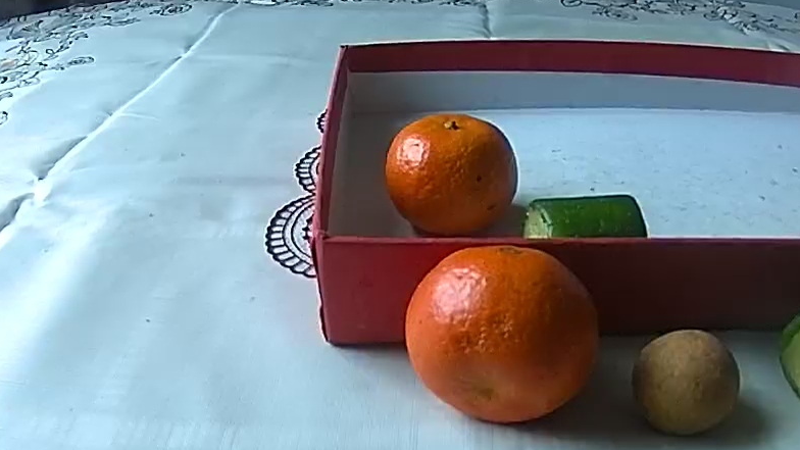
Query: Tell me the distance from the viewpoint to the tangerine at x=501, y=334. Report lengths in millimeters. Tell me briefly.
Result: 165 mm from the camera.
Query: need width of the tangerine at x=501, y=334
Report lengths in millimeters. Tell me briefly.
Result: Maybe 44 mm.
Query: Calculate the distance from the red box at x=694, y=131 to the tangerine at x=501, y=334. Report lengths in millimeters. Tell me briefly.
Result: Close to 229 mm.
